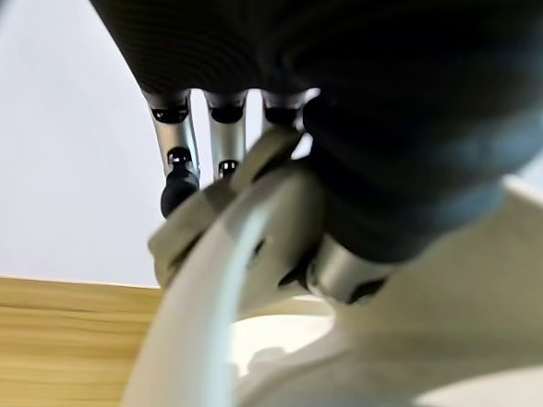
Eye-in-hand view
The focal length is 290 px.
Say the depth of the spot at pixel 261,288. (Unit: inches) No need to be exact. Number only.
4
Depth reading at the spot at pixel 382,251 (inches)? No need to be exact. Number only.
3
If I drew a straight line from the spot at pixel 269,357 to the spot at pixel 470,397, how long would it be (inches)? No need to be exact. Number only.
4
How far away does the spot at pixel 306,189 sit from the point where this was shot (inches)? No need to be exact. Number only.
3
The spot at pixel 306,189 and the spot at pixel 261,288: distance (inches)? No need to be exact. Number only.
2
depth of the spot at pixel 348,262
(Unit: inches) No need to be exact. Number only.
3
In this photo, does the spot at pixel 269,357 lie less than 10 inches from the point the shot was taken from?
Yes.
